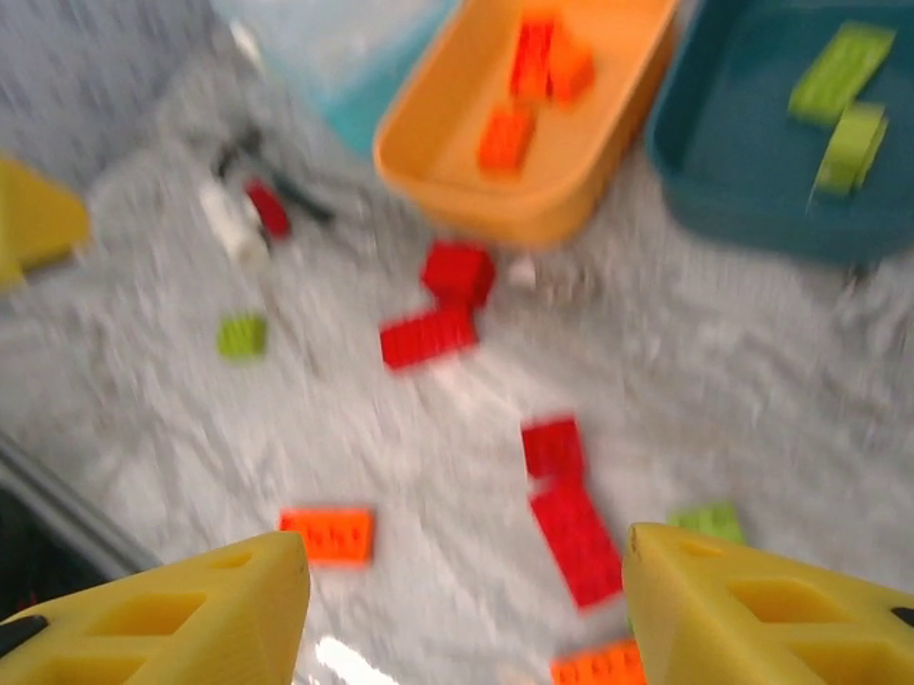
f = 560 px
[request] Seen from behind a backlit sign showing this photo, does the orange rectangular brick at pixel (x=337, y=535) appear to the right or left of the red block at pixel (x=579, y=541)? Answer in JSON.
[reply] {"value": "right"}
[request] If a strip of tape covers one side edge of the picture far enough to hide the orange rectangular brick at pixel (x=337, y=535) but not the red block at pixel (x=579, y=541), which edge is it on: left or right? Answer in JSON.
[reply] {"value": "left"}
